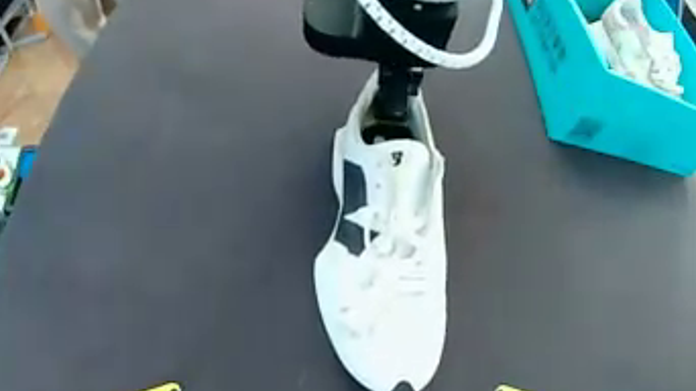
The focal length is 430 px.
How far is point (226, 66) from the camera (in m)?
0.498
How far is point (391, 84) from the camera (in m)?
0.329
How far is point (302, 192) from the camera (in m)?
0.435
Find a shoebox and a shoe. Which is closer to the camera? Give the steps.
Shoebox: at (597, 108), depth ≈ 44.2 cm
Shoe: at (379, 267), depth ≈ 33.3 cm
Depths: 33.3 < 44.2
Closer to the camera: shoe
